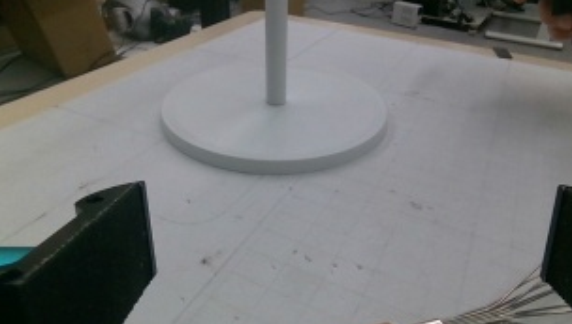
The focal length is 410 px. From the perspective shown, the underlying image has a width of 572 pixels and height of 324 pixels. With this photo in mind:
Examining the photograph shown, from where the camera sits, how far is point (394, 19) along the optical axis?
2.936 metres

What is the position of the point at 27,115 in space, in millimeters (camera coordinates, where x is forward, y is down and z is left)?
(389, -43, 240)

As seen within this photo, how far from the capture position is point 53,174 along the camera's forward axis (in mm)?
309

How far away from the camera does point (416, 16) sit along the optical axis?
2809mm

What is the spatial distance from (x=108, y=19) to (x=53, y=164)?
2.293 metres

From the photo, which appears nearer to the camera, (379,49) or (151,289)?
(151,289)

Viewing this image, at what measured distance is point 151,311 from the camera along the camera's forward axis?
20.4 centimetres

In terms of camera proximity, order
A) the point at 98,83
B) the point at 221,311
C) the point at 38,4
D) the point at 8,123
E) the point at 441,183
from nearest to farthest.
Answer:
the point at 221,311, the point at 441,183, the point at 8,123, the point at 98,83, the point at 38,4

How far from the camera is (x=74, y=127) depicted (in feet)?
1.224

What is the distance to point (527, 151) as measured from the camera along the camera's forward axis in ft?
1.157

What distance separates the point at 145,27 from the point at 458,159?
2.308 m

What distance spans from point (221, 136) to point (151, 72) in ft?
0.651

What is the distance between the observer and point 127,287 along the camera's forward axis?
8.5 centimetres

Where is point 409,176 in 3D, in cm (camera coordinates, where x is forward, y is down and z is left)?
(32.0, 1.1, -9.8)

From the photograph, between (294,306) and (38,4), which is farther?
(38,4)

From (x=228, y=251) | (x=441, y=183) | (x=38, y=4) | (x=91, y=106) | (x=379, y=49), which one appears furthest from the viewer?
(x=38, y=4)

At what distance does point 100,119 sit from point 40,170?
0.088 m

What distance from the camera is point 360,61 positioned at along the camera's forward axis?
21.32 inches

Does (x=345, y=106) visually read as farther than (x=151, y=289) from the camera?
Yes

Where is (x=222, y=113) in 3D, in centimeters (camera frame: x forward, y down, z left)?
(37.3, -4.3, 5.6)

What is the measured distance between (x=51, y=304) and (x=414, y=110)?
40.3 centimetres

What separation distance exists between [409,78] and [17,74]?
200.8 centimetres

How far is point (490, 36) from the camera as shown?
2.573 m
